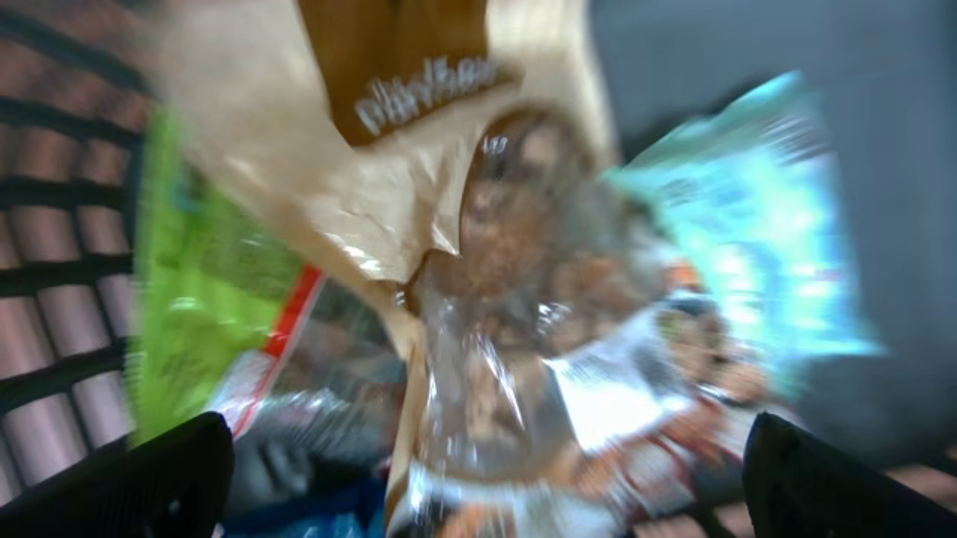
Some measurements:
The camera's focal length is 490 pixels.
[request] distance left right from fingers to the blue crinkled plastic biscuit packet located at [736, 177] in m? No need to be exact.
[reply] right by 0.10
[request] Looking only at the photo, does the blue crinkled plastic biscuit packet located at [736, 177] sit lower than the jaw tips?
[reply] no
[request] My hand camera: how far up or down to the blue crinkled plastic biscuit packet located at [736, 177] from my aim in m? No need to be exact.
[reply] up by 0.02
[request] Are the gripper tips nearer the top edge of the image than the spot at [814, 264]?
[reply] no
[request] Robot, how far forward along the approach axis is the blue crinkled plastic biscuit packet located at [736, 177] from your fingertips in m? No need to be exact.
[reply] 0.12
